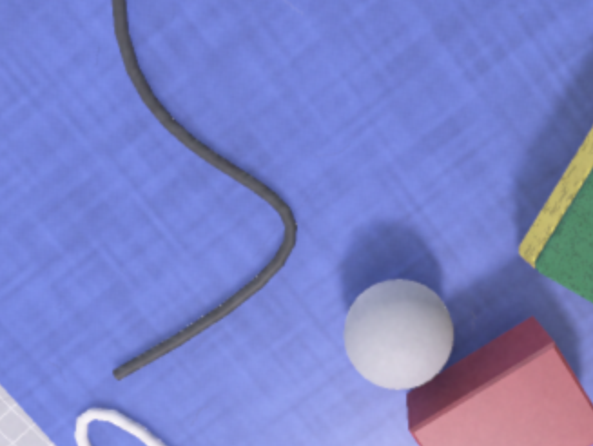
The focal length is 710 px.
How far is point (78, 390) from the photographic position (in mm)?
292

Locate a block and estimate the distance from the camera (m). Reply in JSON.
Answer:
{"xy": [503, 417], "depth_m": 0.232}

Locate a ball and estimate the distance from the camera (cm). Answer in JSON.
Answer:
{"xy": [398, 334], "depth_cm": 23.3}

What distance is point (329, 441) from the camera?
0.282 metres

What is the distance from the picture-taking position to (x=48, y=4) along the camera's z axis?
275 mm

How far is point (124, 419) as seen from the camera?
0.942 ft

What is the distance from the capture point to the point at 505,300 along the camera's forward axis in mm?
266

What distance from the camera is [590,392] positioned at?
0.266 meters
